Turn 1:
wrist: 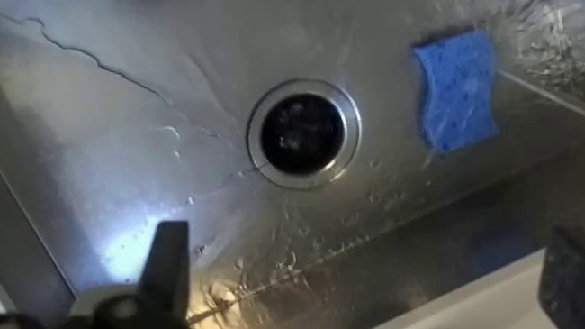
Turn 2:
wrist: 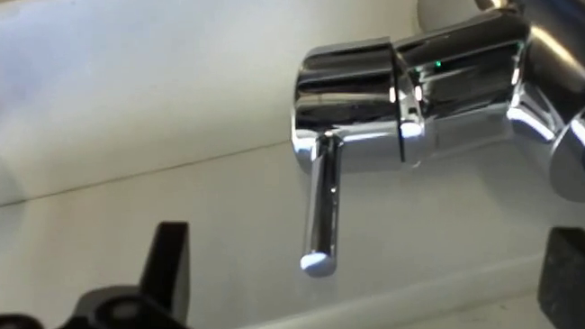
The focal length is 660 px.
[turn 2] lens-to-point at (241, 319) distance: 9.7 in
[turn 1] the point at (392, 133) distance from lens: 27.3 in
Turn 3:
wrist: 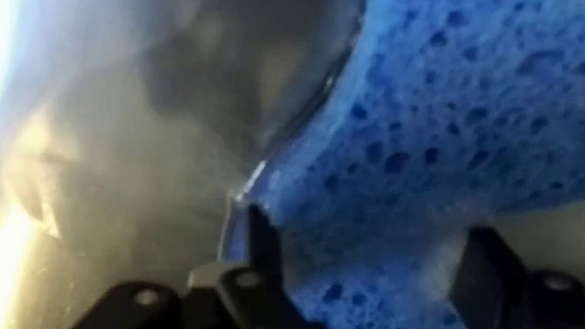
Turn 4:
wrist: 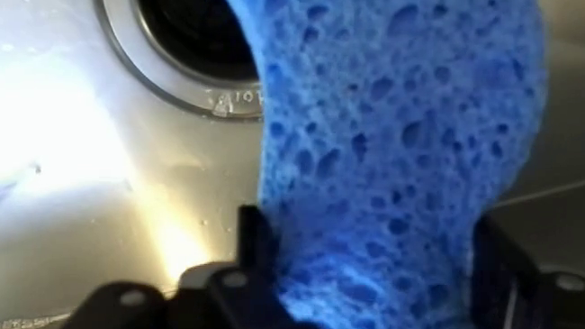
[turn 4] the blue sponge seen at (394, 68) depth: 5.9 in
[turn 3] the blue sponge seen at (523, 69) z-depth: 5.5 in
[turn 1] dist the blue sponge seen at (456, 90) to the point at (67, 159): 15.3 in
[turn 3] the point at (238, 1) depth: 5.5 in
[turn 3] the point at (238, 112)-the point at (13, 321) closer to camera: The point at (238, 112)
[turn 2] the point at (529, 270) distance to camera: 10.7 in
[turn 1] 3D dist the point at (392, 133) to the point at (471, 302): 8.0 in
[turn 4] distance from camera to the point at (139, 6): 10.5 in
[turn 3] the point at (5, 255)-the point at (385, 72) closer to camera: The point at (385, 72)
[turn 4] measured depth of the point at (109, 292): 4.5 in
